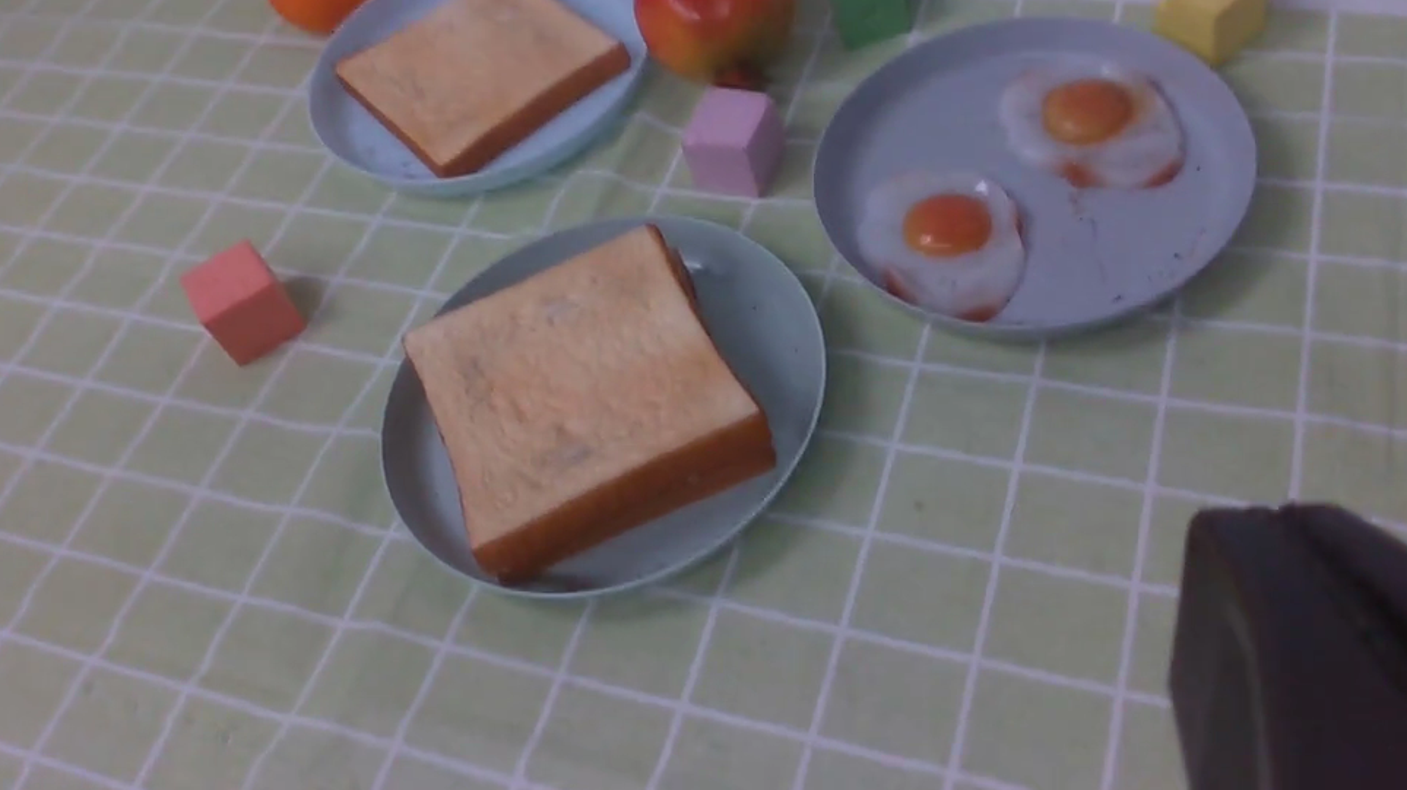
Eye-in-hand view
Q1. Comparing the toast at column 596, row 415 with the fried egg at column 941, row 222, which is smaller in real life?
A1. The fried egg.

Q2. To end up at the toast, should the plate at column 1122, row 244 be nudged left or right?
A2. Left.

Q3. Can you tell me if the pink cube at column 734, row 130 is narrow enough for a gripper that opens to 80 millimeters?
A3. Yes.

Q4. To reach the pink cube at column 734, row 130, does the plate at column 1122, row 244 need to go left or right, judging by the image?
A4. Left.

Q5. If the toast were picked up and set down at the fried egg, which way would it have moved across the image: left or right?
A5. Right.

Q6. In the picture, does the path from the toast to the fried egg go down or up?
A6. Up.

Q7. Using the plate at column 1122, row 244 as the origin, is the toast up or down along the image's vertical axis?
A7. Down.

